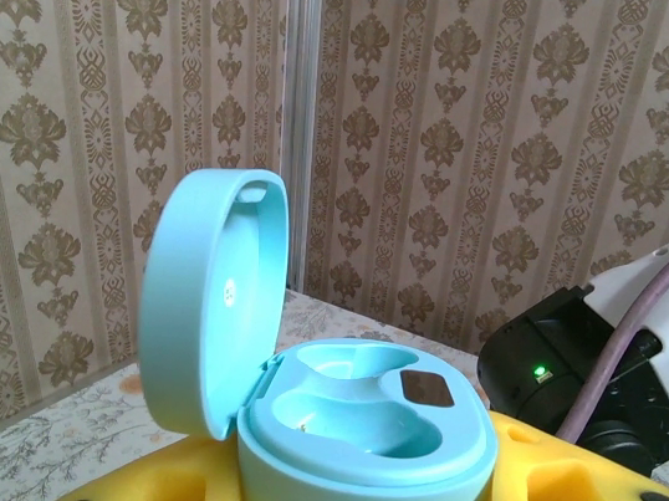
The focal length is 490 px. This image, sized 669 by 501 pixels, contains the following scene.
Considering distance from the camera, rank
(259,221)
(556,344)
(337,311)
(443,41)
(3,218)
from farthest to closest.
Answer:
1. (337,311)
2. (443,41)
3. (3,218)
4. (556,344)
5. (259,221)

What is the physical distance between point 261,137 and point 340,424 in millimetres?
771

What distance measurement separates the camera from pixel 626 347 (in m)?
0.185

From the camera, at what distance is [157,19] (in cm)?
59.6

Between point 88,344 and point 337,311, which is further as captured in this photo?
point 337,311

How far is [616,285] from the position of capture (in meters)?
0.218

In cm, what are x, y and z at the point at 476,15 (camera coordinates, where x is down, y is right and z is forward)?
(-32.3, 19.6, 66.4)

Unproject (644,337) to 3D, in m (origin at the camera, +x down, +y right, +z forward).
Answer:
(0.035, 0.126, 0.189)

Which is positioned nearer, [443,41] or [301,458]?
[301,458]

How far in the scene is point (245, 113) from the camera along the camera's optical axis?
2.502 feet

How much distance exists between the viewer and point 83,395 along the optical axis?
572 mm

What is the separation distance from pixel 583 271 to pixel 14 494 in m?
0.708

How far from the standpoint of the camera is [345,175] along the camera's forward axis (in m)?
0.841

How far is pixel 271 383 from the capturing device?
82mm

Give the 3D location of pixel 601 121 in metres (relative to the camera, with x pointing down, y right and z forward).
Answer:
(-0.167, 0.344, 0.612)

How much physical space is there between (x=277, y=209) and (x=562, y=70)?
649mm

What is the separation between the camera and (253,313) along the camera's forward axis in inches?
3.98

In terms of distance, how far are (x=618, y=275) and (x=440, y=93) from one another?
55.2 centimetres

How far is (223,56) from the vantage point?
0.696m

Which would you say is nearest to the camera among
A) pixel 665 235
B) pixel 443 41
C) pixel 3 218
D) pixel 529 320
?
pixel 529 320

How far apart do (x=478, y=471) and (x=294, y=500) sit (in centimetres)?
2.4

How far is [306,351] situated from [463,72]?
2.228 ft
